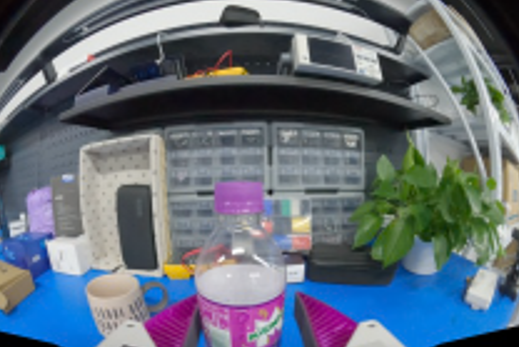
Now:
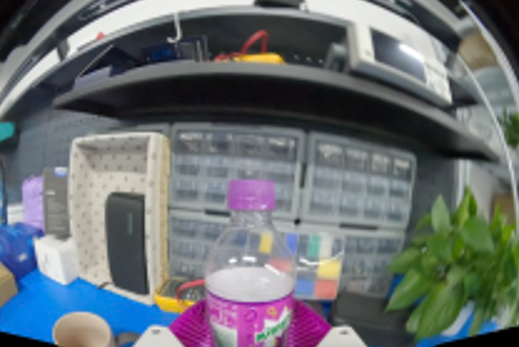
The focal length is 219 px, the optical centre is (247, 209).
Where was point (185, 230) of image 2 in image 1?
[182, 211]
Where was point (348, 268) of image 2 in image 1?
[318, 226]
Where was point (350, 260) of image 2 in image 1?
[319, 219]
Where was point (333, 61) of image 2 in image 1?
[282, 66]
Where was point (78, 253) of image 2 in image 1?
[90, 245]
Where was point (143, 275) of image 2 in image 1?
[152, 251]
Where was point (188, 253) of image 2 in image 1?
[186, 230]
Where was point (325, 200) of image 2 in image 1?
[290, 173]
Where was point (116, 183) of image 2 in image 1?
[120, 180]
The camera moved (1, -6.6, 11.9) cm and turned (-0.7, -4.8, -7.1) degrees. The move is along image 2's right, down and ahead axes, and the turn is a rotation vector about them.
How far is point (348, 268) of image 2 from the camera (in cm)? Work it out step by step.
In image 1: (318, 226)
Lens distortion: too large to triangulate
Estimated depth ≈ 44.9 cm
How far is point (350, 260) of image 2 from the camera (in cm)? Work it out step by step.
In image 1: (319, 219)
Lens distortion: too large to triangulate
Estimated depth ≈ 44.6 cm
